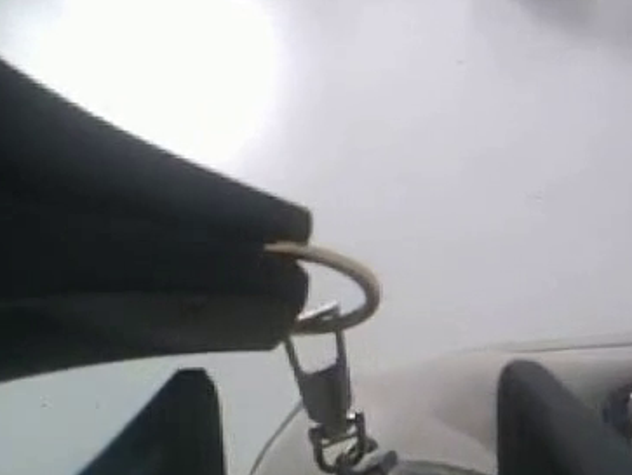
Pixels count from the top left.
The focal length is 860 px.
**Pick the nearer of the white table at x=521, y=120 and the point at x=625, y=317.**
the point at x=625, y=317

**Please give distance of the white table at x=521, y=120 from the point at x=340, y=164.**
roughly 16.0 centimeters

**Depth estimate for the point at x=451, y=263, please.**
roughly 54.0 centimeters

**The point at x=504, y=176: more than 41 centimeters from the lens or not?**
yes

**Of the point at x=30, y=472 and the point at x=275, y=167, which has the smaller depth?**
the point at x=30, y=472

